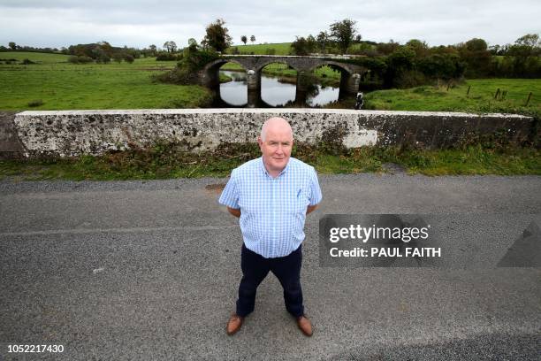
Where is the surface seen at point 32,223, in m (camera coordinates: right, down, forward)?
(-3.29, 0.59, 3.79)

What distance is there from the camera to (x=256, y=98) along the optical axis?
113 feet

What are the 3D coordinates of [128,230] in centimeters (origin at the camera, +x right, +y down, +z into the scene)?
(-192, 67, 371)

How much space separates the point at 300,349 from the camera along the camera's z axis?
2303 mm

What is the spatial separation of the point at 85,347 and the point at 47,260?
1.44m

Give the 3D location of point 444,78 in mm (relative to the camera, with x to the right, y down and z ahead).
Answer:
(22295, -13104, 35219)

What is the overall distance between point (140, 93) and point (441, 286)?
28.8 m

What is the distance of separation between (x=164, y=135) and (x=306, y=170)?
4373 mm

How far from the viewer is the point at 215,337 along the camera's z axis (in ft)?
7.80

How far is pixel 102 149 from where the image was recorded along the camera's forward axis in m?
5.64

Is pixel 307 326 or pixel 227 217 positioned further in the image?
pixel 227 217

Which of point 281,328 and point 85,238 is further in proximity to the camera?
point 85,238

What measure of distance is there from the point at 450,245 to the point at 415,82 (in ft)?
119

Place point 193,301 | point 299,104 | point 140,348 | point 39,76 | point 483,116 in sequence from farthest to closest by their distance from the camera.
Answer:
point 39,76, point 299,104, point 483,116, point 193,301, point 140,348

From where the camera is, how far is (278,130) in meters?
1.97

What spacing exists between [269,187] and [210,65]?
38629 mm

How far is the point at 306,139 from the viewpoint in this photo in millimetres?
6051

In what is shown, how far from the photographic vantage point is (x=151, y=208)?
13.8 feet

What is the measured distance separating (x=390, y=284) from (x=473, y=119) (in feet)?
17.1

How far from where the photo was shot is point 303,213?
7.27 feet

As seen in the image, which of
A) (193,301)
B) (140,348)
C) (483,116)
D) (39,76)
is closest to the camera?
(140,348)

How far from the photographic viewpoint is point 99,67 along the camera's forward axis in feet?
162

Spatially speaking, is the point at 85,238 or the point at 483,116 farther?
the point at 483,116
